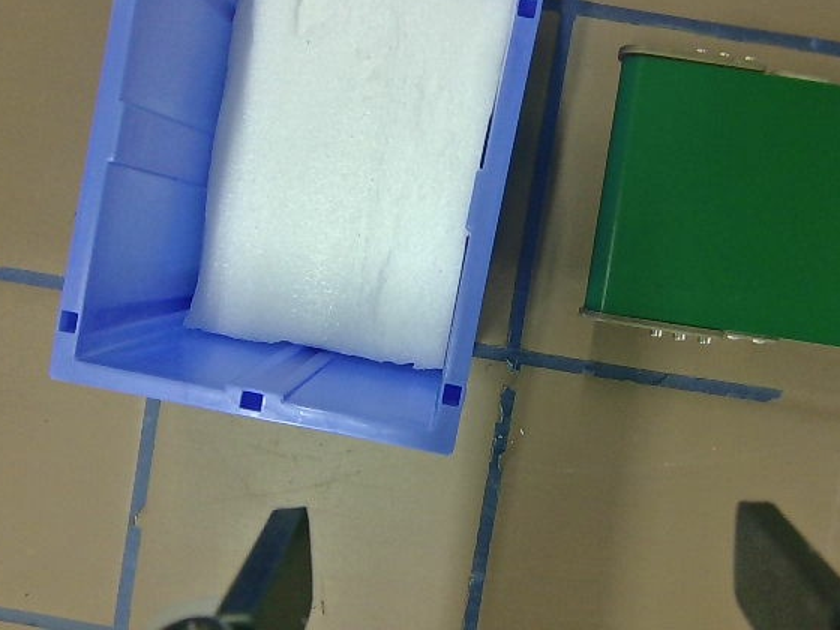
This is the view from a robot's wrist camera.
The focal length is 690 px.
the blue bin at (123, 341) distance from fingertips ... 29.1 cm
